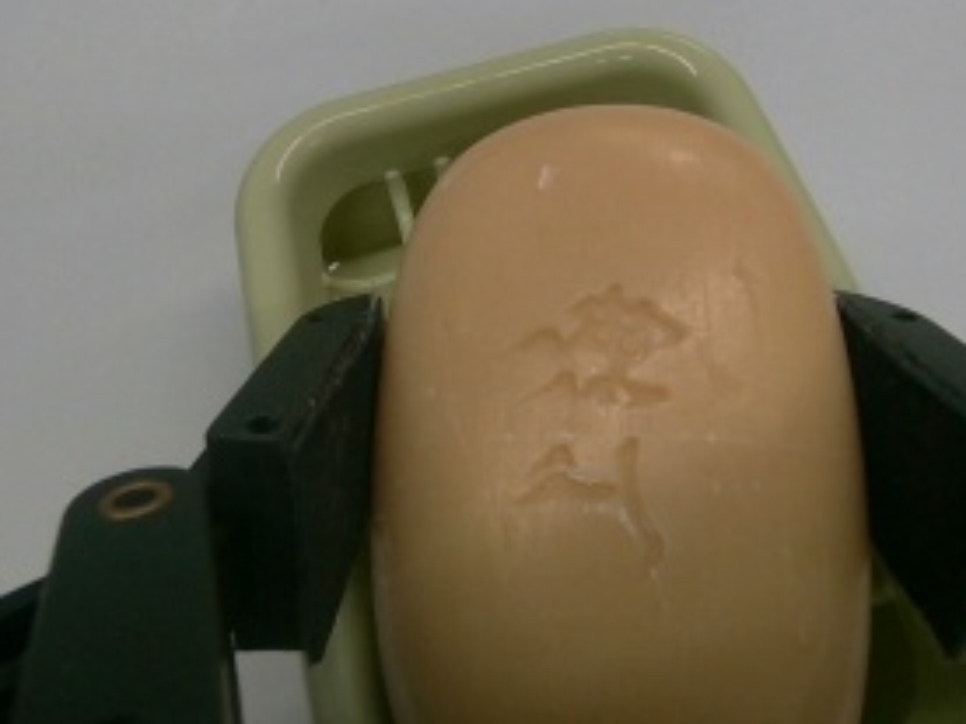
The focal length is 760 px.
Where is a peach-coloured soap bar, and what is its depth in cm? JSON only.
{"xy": [621, 554], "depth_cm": 6.7}
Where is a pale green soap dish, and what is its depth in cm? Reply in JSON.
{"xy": [344, 173], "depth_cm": 12.5}
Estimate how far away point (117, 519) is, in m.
0.064
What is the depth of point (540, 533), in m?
0.068
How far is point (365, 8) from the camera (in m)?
0.174
